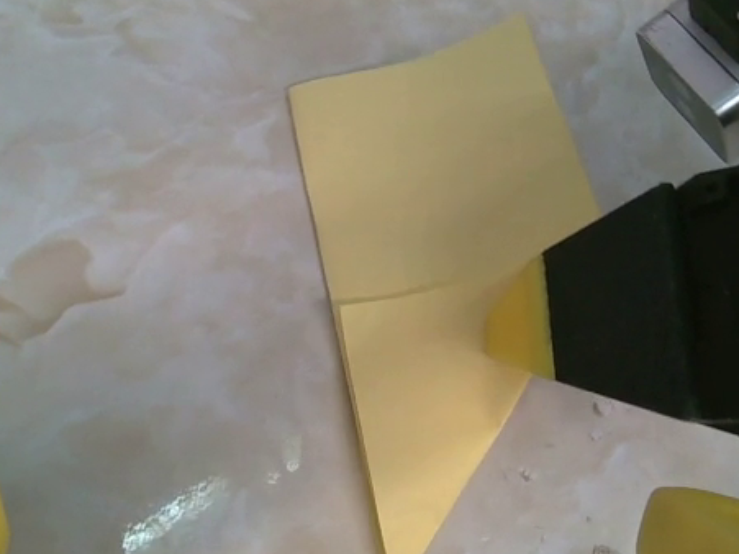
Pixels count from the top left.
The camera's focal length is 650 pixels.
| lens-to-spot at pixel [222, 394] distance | 202 mm |
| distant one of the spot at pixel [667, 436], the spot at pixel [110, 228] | The spot at pixel [667, 436] |
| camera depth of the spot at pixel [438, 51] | 307 mm |
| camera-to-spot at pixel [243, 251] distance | 225 mm |
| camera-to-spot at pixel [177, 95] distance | 239 mm |
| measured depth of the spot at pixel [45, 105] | 216 mm |
